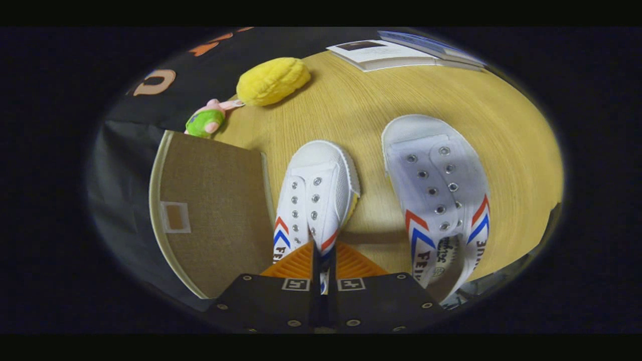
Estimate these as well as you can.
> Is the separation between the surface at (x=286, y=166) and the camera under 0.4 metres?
yes
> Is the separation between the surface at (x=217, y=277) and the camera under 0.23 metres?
yes
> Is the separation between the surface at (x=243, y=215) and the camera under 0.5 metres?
yes
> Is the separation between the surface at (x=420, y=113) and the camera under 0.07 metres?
no
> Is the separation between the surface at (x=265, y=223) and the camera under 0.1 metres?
no
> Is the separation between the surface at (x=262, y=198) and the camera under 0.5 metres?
yes
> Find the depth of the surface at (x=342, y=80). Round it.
0.20 metres
